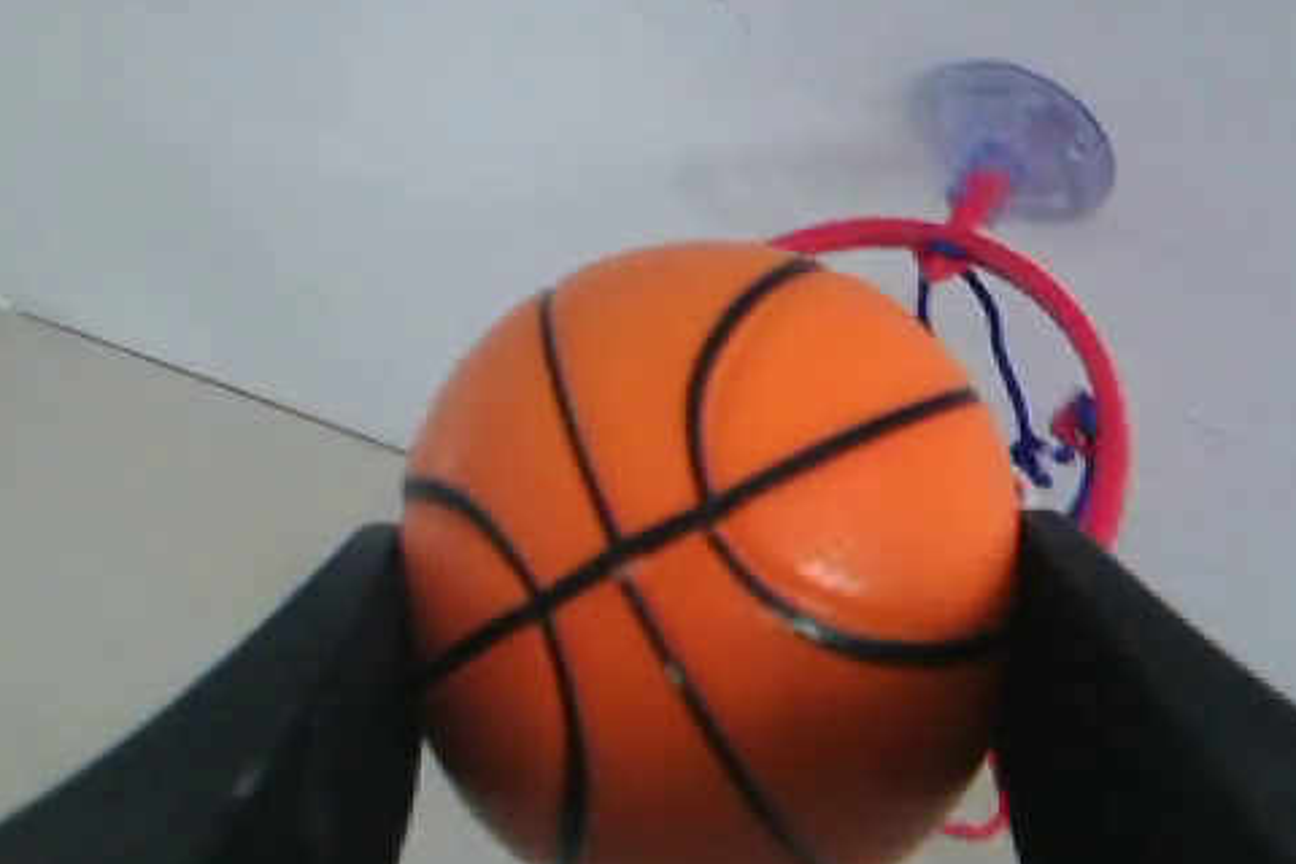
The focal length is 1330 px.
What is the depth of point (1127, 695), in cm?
9.1
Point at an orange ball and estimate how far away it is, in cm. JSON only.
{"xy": [711, 533], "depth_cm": 9.8}
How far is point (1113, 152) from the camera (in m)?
0.243
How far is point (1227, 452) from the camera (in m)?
0.290
